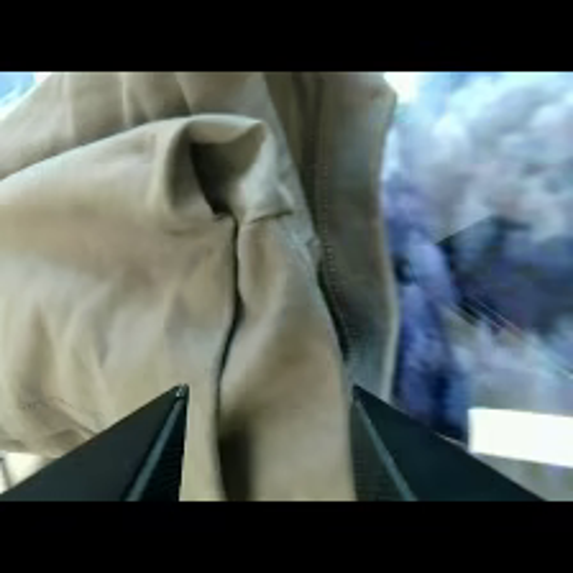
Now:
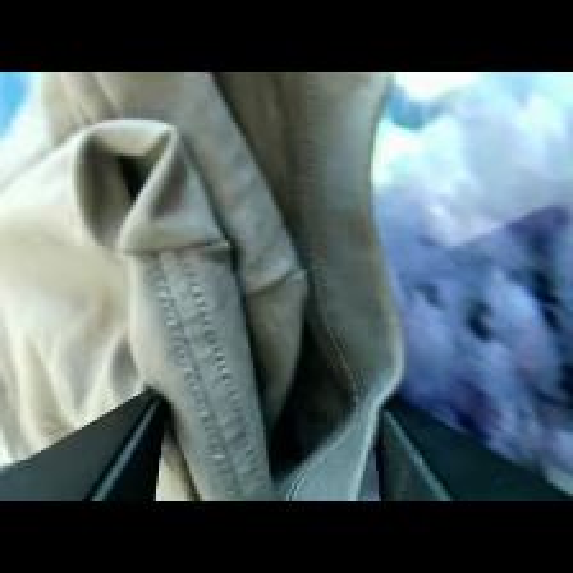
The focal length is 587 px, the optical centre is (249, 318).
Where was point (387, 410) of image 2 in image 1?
on the gripper
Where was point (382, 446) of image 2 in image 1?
on the gripper
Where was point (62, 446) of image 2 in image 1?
on the gripper
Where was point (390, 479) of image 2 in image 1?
on the gripper
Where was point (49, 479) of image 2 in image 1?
on the gripper
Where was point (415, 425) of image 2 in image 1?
on the gripper
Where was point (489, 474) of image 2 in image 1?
on the gripper
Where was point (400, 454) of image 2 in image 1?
on the gripper
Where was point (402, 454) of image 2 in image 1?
on the gripper
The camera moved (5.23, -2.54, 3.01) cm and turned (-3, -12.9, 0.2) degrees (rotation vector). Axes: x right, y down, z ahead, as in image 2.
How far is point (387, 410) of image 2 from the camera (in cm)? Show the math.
Match in image 1: it moves with the camera, so can't triangulate
Depth ≈ 14.7 cm
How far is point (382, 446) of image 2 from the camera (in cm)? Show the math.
Match in image 1: it moves with the camera, so can't triangulate
Depth ≈ 15.1 cm
